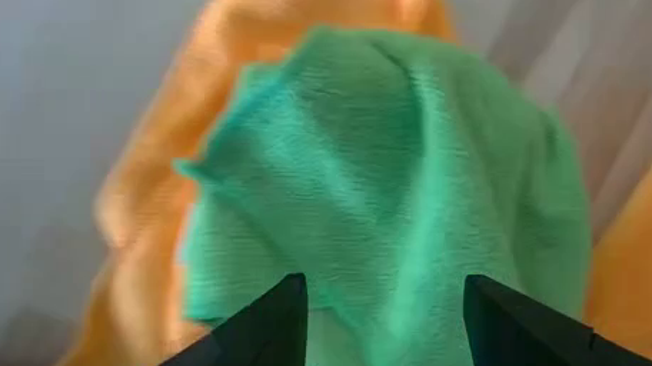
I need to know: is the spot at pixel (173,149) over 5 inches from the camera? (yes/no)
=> yes
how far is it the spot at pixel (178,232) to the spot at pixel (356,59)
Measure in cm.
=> about 9.4 centimeters
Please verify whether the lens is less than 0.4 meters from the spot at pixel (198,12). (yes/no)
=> yes
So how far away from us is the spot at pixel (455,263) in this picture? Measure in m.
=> about 0.147 meters
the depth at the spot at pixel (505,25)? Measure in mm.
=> about 219 millimeters
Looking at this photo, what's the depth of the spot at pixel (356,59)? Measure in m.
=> about 0.149 meters
